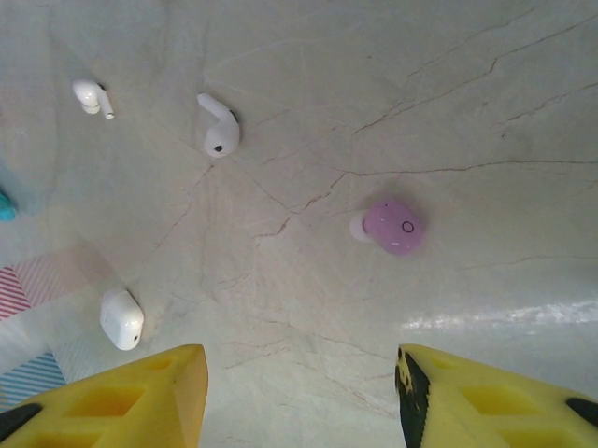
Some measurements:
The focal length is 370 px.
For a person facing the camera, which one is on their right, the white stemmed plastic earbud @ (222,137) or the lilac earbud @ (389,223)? The white stemmed plastic earbud.
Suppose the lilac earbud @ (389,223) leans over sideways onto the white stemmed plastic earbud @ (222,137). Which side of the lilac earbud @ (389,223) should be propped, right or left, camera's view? Left.
